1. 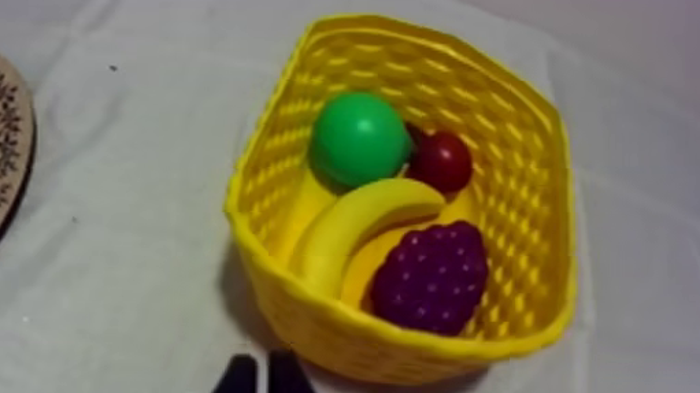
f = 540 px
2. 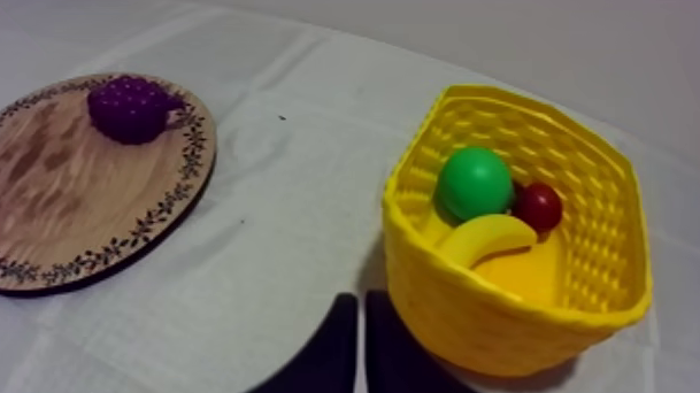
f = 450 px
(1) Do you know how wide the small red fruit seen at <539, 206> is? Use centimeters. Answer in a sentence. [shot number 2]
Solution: A gripper closing on the small red fruit seen at <539, 206> needs an opening of about 4.8 centimetres.
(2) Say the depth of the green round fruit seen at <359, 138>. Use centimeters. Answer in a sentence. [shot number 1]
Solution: The green round fruit seen at <359, 138> sits 33.7 centimetres from the camera.
